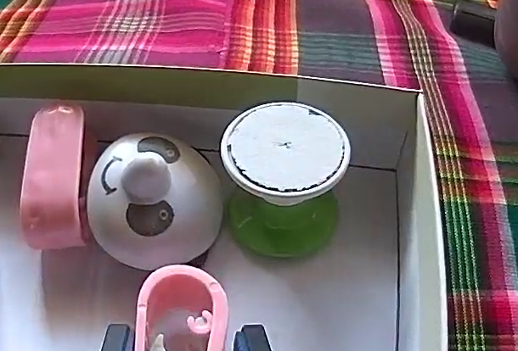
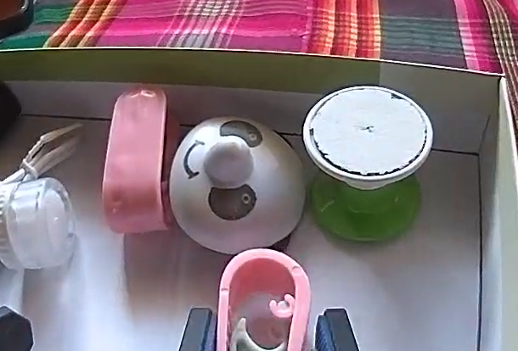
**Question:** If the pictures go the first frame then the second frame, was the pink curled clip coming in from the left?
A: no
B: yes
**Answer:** B: yes

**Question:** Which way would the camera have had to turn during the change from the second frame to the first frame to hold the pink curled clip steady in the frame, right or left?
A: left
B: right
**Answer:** A: left

